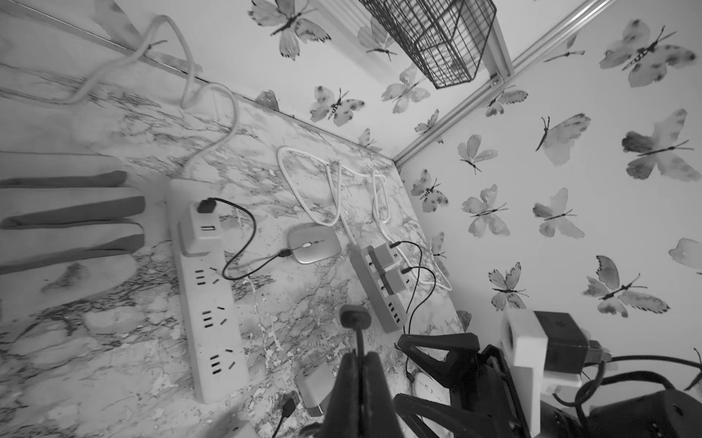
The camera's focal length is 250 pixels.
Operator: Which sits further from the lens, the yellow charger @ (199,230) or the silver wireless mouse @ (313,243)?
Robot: The silver wireless mouse lies farther out.
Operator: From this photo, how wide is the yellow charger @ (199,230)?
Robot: Best guess: 44mm.
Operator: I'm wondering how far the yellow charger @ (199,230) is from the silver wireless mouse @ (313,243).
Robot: Somewhere around 194mm.
